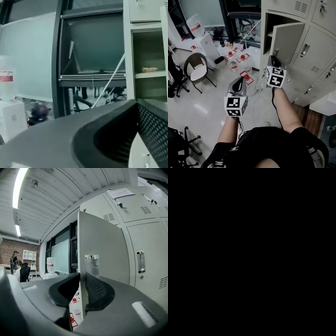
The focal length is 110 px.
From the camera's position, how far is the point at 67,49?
156.9 centimetres

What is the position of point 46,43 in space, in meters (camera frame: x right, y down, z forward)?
(-0.548, -0.526, 1.648)

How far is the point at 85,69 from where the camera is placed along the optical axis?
1.527 m

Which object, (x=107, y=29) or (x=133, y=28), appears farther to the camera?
(x=107, y=29)

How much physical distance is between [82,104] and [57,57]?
2.159 feet

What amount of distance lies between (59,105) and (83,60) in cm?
63.3

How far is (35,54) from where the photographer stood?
1.761 metres

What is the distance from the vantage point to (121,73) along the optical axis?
118.5cm

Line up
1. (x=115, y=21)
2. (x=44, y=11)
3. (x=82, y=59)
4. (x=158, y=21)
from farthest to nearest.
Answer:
(x=44, y=11) > (x=82, y=59) > (x=115, y=21) > (x=158, y=21)

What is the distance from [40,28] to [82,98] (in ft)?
3.850

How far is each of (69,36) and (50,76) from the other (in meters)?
0.575

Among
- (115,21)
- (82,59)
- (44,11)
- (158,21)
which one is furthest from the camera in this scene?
(44,11)

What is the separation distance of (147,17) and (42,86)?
1.624 meters

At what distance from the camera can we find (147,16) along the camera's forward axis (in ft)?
1.257

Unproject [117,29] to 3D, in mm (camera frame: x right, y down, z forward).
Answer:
(358, -636, 1208)

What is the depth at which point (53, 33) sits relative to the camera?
145.3 cm

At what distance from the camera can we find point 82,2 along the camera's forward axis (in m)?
1.451

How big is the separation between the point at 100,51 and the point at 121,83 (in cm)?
47.2

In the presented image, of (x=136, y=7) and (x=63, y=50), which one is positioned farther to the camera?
(x=63, y=50)

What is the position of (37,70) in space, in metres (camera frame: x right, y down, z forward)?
(-0.665, -0.170, 1.755)

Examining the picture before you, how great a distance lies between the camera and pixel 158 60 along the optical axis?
0.668 m

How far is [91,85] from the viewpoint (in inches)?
52.52
